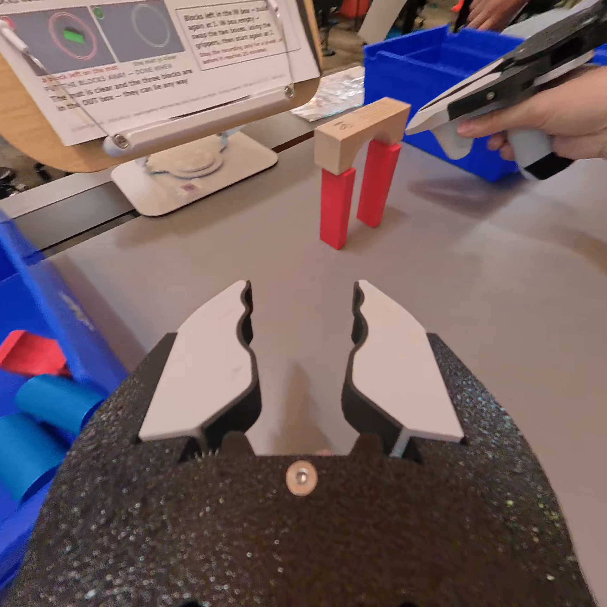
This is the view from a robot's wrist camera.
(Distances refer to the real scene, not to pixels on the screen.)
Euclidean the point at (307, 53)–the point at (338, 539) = 42.5 cm
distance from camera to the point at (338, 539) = 4.1 cm
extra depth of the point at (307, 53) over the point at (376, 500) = 25.7 cm
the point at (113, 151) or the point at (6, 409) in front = the point at (6, 409)
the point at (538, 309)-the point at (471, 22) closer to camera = the point at (538, 309)
